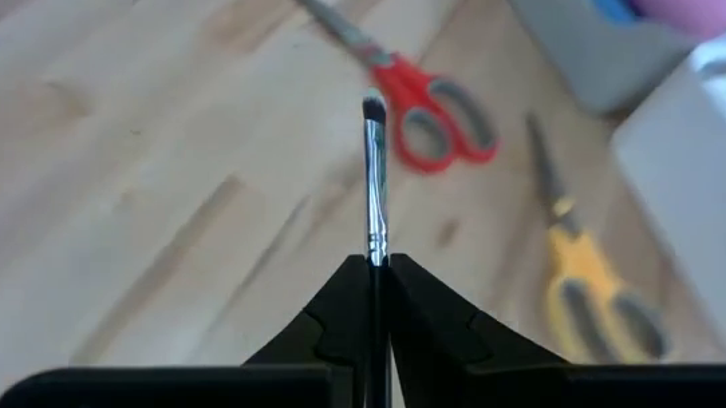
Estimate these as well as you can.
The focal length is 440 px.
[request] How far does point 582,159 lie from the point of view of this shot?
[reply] around 12.6 in
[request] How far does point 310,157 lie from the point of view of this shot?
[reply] around 10.6 in
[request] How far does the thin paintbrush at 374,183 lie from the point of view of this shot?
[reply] around 4.6 in
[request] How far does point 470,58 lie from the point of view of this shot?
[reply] around 13.5 in
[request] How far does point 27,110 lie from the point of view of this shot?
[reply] around 9.3 in
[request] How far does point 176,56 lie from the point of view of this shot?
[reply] around 10.9 in
